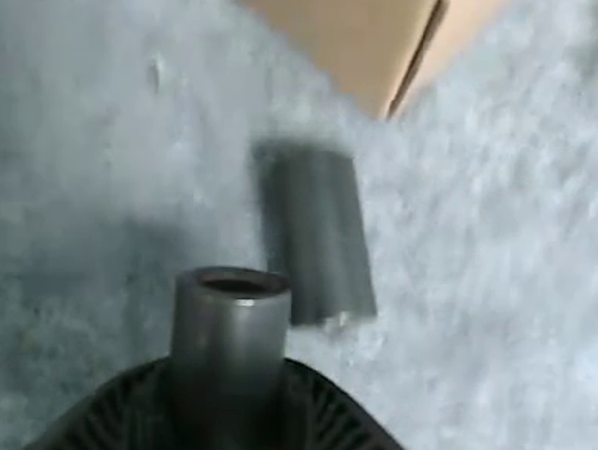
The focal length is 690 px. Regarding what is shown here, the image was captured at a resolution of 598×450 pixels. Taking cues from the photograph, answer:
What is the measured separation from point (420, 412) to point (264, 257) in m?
0.047

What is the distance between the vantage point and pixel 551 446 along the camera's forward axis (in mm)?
148

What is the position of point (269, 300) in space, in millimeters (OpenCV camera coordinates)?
(-5, 12, 108)

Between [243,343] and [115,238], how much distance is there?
0.059 meters

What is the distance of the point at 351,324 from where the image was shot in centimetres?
14.9

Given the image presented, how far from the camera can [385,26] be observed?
0.129 metres

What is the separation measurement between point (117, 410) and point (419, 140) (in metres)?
0.094

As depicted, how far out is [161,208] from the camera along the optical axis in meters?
0.156

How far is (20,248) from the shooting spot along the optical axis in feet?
0.498

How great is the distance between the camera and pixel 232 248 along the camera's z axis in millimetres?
155

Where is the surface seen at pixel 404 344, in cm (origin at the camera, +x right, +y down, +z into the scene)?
(2.3, 2.6, 15.2)

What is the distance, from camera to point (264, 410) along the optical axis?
112mm

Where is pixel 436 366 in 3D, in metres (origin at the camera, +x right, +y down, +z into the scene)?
(0.030, 0.031, 0.151)

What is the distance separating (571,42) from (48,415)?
5.81 inches

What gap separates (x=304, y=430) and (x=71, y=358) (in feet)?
0.208

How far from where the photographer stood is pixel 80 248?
15.3cm

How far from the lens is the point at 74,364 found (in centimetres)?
14.6

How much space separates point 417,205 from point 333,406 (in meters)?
0.063
